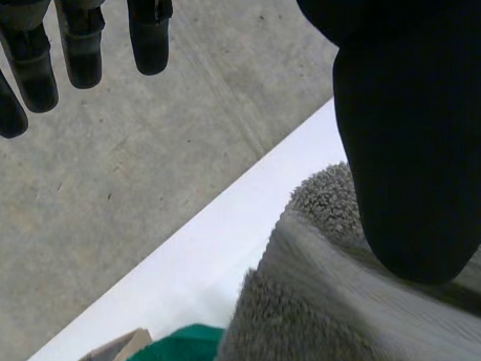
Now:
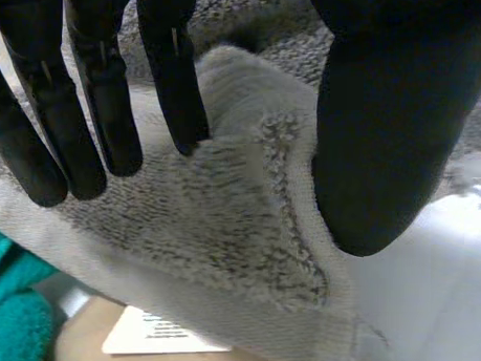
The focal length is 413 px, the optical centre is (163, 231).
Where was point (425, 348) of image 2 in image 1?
out of view
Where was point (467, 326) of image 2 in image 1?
out of view
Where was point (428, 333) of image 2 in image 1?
out of view
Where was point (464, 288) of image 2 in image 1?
out of view
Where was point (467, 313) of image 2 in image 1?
out of view
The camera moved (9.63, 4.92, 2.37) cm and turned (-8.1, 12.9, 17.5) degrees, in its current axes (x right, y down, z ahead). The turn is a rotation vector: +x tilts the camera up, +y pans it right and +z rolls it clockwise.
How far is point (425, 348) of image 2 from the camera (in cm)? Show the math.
Match in image 1: out of view, so can't triangulate
Estimated depth ~ 18.3 cm
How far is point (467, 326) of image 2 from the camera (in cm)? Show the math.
Match in image 1: out of view, so can't triangulate
Estimated depth ~ 18.0 cm
